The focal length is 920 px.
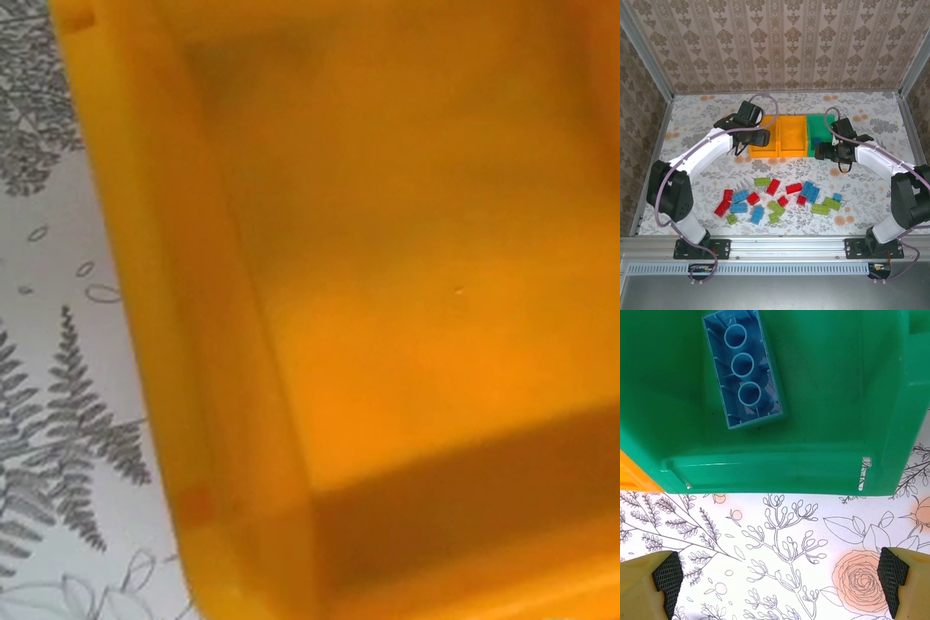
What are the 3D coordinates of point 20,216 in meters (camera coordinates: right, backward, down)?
(-0.073, -0.254, -0.024)

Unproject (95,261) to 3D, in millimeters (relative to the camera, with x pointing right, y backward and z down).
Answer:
(-54, -250, -12)

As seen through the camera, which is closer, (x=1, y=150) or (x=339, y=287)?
(x=339, y=287)

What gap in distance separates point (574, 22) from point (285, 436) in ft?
0.428

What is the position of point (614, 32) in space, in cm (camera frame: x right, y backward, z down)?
(7.0, -20.7, -6.5)

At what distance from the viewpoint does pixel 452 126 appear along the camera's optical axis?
0.238 m

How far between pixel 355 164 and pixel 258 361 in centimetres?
5.9

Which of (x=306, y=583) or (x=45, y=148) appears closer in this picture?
(x=306, y=583)

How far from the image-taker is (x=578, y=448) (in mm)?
222

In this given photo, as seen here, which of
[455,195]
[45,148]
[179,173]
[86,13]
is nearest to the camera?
[86,13]

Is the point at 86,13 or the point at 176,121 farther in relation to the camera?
the point at 176,121

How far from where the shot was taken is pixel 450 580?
200 mm

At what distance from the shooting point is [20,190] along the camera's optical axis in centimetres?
25.5

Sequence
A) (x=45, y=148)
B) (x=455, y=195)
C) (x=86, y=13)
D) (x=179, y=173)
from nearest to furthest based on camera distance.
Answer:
(x=86, y=13), (x=179, y=173), (x=455, y=195), (x=45, y=148)

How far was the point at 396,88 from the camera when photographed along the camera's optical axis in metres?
0.242

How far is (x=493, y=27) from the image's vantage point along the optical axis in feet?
0.789

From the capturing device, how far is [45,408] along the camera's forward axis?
246 millimetres

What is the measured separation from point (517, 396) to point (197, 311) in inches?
3.52

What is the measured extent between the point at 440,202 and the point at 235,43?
0.068m

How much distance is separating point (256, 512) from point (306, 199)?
0.309 ft

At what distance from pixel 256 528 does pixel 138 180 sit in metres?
0.065

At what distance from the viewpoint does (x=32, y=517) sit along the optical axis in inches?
9.55

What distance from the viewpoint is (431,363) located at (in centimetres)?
23.1
